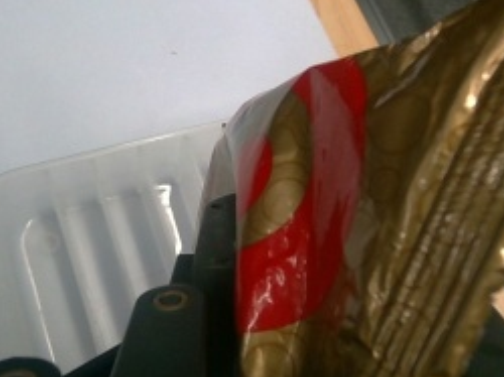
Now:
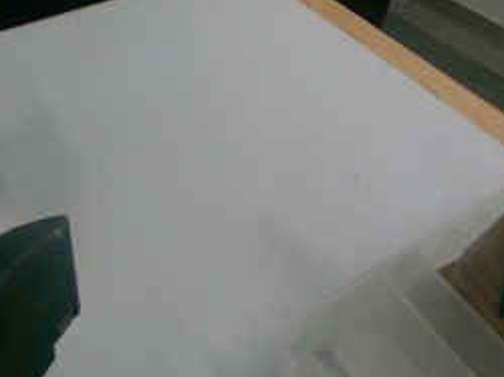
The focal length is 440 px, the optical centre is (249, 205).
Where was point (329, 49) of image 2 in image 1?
out of view
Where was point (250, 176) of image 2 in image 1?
[59, 19]
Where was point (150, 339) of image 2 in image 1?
out of view
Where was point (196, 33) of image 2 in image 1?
out of view
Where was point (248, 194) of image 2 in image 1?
[48, 39]
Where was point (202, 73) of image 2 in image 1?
out of view
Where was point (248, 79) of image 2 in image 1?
out of view
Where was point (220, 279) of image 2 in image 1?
out of view
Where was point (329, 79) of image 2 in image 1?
out of view
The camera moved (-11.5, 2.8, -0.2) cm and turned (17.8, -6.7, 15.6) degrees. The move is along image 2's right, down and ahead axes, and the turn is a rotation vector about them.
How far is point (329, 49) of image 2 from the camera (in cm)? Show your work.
Same point in image 1: out of view, so can't triangulate
Estimated depth ≈ 45.3 cm
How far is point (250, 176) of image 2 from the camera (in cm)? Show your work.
Same point in image 1: (59, 19)
Lens distortion: small
Corrected for the turn = (59, 19) rotated by (-17.8, 6.7, -15.6) degrees = (106, 213)
Shift in x = 106 - 250 = -144 px
Pixels from centre = 106 - 249 = -143 px
Depth = (focal length * move right - pixels from centre * move ahead) / shift = (440 * (-11.5) - (-143) * (-0.2)) / (-144) = (-5060 - 28.6) / (-144) = -5088.6 / (-144) = 35.3 cm
